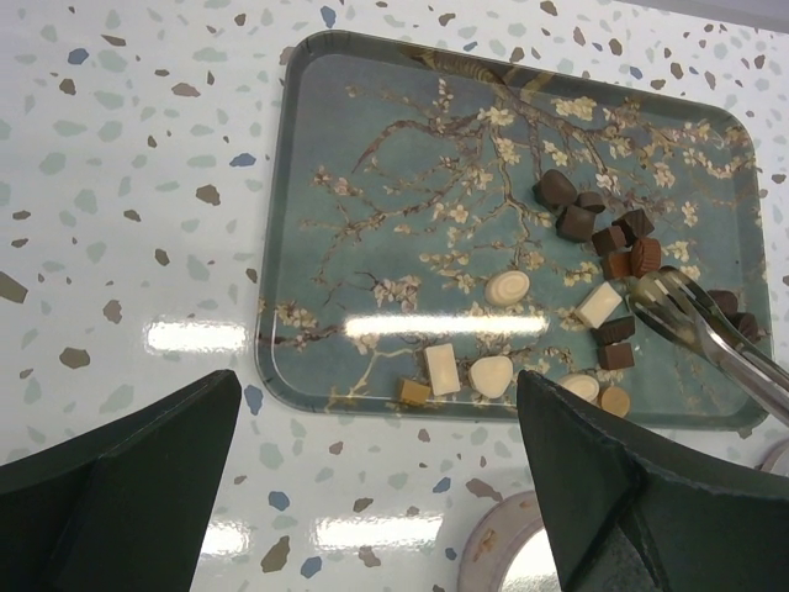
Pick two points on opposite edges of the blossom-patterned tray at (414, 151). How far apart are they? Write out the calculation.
Physical size ≈ 30.4 cm
Opposite edges: (509, 418), (526, 69)
Size in pixels = sqrt((526 - 509)^2 + (418 - 69)^2) = 349 px
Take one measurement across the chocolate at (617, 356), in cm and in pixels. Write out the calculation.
Physical size ≈ 2.7 cm
Opposite edges: (598, 359), (632, 354)
Size in pixels = sqrt((632 - 598)^2 + (359 - 354)^2) = 34 px
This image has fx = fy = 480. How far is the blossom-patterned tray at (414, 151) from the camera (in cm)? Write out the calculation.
Distance = focal length * physical size / size in pixels = 480 * 30.4 / 349 = 41.8 cm
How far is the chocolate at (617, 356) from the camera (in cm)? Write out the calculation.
Distance = focal length * physical size / size in pixels = 480 * 2.7 / 34 = 38.1 cm
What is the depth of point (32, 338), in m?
0.323
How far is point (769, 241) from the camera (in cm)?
47.2
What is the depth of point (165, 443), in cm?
10.0
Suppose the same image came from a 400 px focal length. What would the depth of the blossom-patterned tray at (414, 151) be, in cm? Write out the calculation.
Distance = focal length * physical size / size in pixels = 400 * 30.4 / 349 = 34.8 cm
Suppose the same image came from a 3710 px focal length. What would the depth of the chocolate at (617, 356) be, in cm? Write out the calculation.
Distance = focal length * physical size / size in pixels = 3710 * 2.7 / 34 = 294.6 cm
